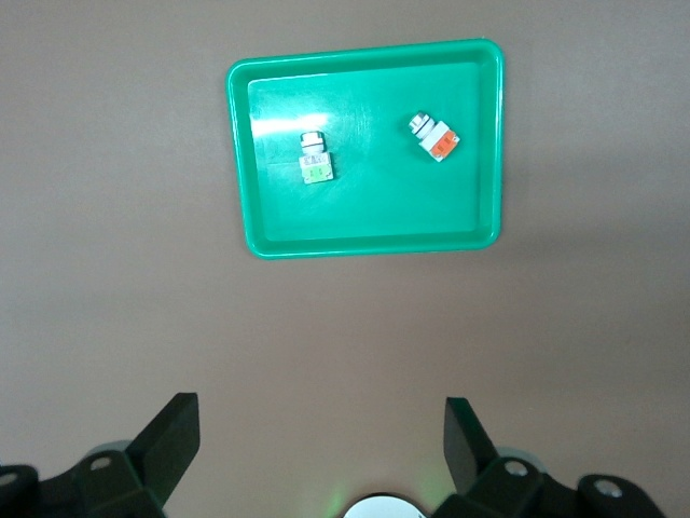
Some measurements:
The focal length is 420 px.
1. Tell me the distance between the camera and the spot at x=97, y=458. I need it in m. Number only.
0.105
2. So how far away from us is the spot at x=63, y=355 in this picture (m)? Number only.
0.655
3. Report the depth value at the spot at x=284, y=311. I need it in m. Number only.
0.615
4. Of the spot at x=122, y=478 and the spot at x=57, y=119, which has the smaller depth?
spot at x=122, y=478
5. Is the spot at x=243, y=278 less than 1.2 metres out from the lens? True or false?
true
